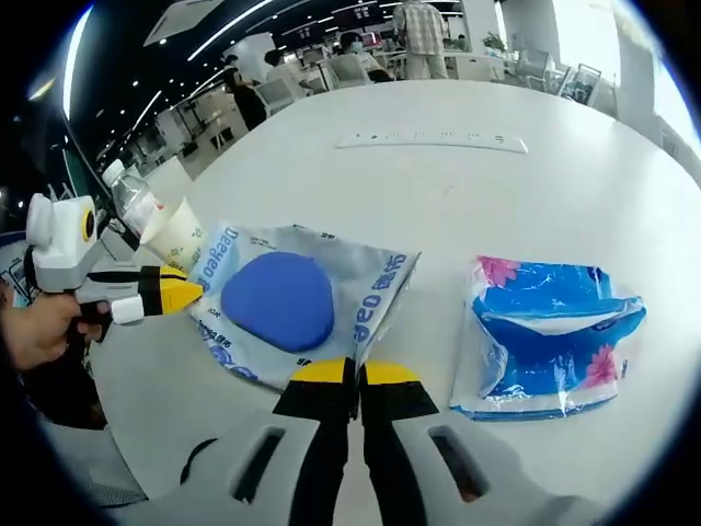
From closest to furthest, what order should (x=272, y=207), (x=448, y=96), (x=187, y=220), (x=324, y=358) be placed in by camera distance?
(x=324, y=358) → (x=187, y=220) → (x=272, y=207) → (x=448, y=96)

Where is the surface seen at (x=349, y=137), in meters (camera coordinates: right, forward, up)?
(-0.007, 0.357, 0.206)

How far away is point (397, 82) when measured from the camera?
24.86 inches

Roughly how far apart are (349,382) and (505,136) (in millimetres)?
381

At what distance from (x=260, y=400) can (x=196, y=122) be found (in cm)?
627.1

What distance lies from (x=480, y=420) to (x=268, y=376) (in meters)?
0.136

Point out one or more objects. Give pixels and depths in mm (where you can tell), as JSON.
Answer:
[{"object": "pouch", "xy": [290, 307], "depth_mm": 158}, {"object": "blue tissue pack", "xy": [548, 334]}]

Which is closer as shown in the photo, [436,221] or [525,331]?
[525,331]

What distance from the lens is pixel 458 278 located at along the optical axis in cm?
15.5

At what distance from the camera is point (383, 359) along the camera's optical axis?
0.134 meters

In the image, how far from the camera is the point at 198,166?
3.467 metres

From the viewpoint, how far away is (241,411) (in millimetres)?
127

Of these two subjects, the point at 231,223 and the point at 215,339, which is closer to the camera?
the point at 215,339

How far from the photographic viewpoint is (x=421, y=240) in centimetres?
18.6

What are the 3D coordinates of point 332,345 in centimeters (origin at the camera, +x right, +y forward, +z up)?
(-1.4, 13.9, -5.5)

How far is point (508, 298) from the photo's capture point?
11.5 centimetres

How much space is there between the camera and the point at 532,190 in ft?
0.613

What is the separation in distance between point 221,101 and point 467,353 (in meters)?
5.844
